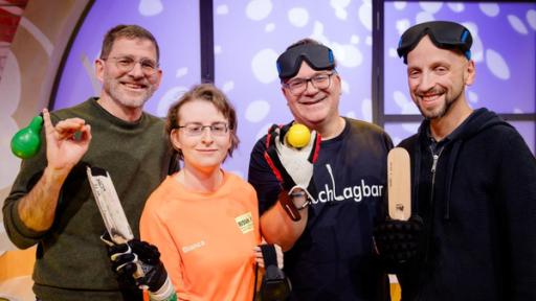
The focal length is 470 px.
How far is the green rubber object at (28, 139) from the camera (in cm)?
149.6
